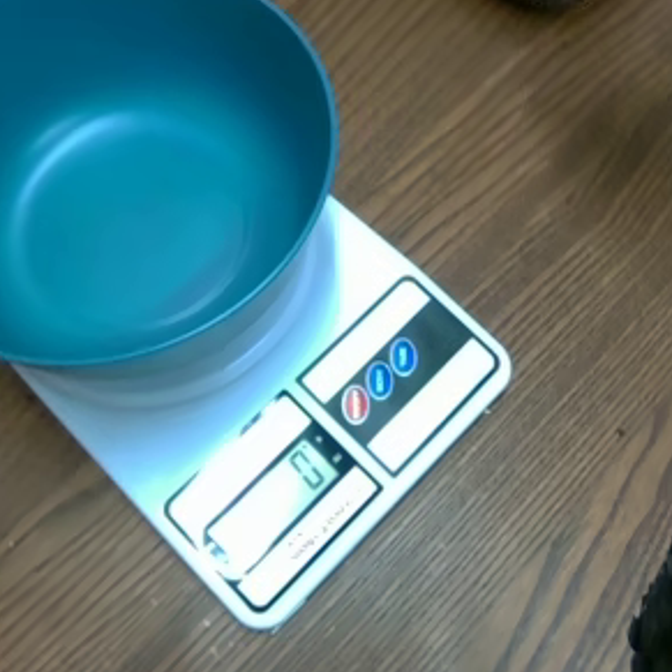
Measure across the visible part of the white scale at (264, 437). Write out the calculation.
True size ≈ 15.1 cm
Edges: (136, 507), (409, 261)
Apparent size = sqrt((409 - 136)^2 + (507 - 261)^2) = 367 px
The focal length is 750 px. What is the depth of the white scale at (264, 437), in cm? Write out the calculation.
Distance = focal length * true size / apparent size = 750 * 15.1 / 367 = 30.9 cm
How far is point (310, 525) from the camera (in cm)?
28.9
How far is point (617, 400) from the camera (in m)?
0.318
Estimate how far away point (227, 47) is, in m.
0.302
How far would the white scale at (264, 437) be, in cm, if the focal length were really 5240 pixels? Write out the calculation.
Distance = focal length * true size / apparent size = 5240 * 15.1 / 367 = 215.6 cm
